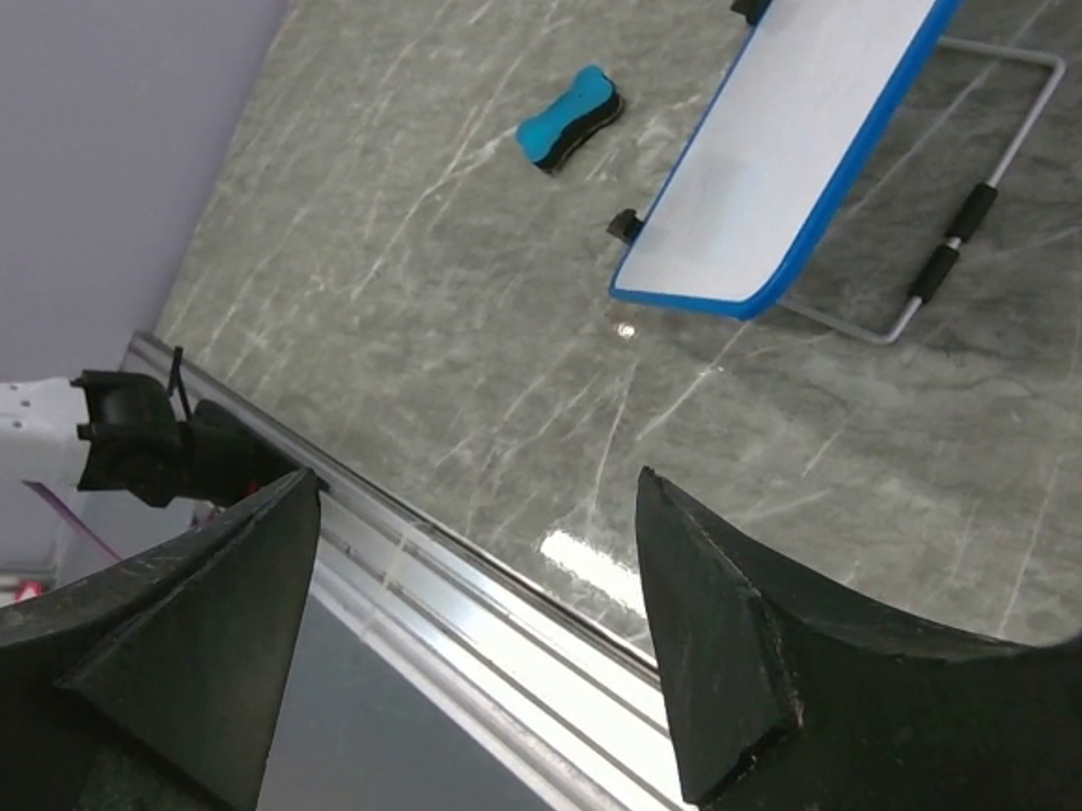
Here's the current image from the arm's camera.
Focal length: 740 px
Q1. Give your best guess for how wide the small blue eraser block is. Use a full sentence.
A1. The breadth of the small blue eraser block is about 3.3cm.

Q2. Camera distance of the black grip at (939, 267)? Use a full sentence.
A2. The distance from the camera to the black grip at (939, 267) comes out to 33.8cm.

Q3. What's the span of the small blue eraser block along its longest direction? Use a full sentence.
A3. In the real world, the longest dimension of the small blue eraser block is about 7.1cm.

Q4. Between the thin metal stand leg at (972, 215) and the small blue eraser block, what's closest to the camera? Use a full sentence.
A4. Checking the thin metal stand leg at (972, 215) against the small blue eraser block, the one with less depth is the thin metal stand leg.

